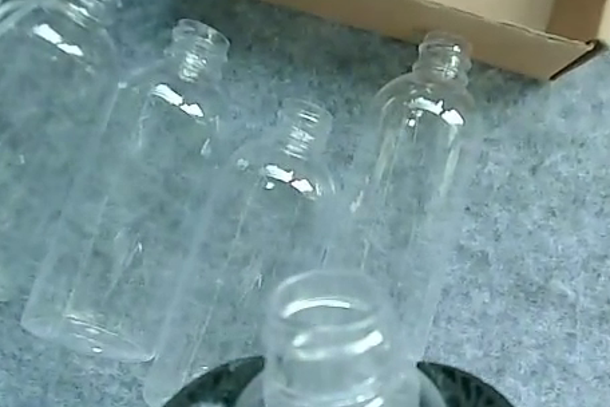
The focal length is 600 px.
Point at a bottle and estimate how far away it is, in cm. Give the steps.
Location: (119, 247)
Opposite edges: (82, 352), (201, 22)
Size in pixels = sqrt((201 - 82)^2 + (352 - 22)^2) = 351 px
Physical size: about 12.8 cm
Depth = focal length * physical size / size in pixels = 600 * 12.8 / 351 = 21.9 cm
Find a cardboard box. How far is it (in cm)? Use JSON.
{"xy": [535, 4], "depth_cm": 23.5}
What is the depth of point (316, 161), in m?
0.23
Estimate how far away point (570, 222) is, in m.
0.24
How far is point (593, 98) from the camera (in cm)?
23.9
